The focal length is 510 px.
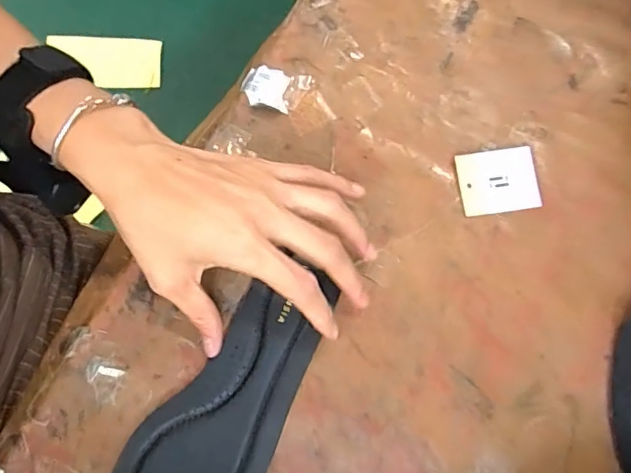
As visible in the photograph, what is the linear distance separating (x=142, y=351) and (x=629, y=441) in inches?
11.51

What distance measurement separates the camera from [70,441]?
0.297 metres

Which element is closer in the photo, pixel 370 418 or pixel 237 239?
pixel 237 239

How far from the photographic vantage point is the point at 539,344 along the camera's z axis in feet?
1.057

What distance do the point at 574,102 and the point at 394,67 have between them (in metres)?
0.122

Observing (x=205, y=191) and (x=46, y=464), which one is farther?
(x=46, y=464)

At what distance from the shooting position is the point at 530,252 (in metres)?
0.332

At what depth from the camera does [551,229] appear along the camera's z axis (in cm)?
33.5

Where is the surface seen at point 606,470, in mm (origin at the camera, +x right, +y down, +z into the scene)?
(170, 137, 311)

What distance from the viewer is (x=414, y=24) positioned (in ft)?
1.169

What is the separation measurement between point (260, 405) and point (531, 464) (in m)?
0.165

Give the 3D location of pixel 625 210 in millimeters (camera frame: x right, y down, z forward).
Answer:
(198, -17, 341)

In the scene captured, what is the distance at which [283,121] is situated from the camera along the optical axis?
0.339 meters

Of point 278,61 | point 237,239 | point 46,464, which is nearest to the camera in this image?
point 237,239

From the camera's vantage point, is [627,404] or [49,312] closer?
[627,404]

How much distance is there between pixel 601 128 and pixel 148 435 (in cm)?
34.9

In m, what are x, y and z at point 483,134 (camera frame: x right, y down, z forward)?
(0.110, -0.067, 0.344)

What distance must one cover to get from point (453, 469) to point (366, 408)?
2.42 inches

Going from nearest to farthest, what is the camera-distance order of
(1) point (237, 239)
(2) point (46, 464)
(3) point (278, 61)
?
1. (1) point (237, 239)
2. (2) point (46, 464)
3. (3) point (278, 61)

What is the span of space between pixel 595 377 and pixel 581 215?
0.101m

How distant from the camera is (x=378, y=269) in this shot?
32.7cm

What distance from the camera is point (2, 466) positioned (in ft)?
0.936

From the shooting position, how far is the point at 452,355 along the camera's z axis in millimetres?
319
